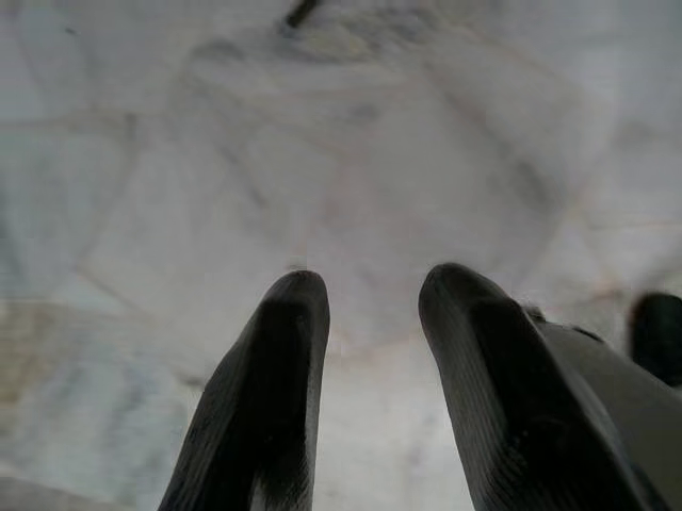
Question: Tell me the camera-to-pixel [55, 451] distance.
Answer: 84.1 cm

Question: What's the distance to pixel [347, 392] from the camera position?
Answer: 66.9 cm

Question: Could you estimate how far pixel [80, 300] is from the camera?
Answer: 83.7 cm

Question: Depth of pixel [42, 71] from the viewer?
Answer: 85.8 cm

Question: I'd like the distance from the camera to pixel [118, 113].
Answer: 83.4 cm

